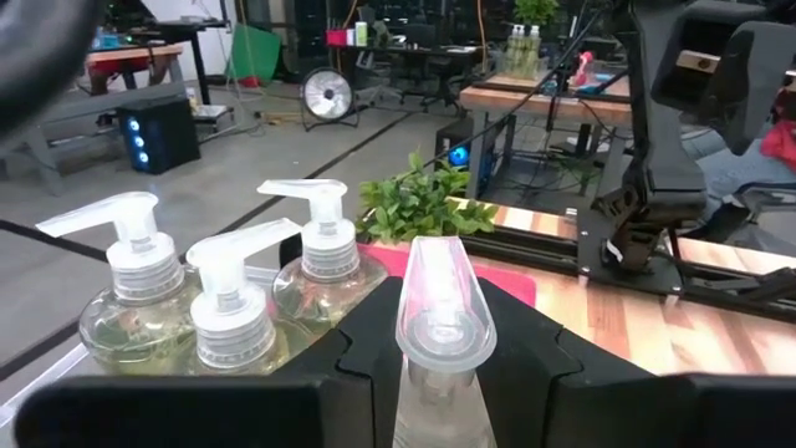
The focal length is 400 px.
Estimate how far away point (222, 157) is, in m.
3.229
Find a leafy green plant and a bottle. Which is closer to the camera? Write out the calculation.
Leafy green plant: pixel (411, 204), depth ≈ 44.4 cm
Bottle: pixel (445, 336), depth ≈ 7.7 cm
Depths: 7.7 < 44.4
Closer to the camera: bottle
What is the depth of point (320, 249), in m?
0.179
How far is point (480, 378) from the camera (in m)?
0.091
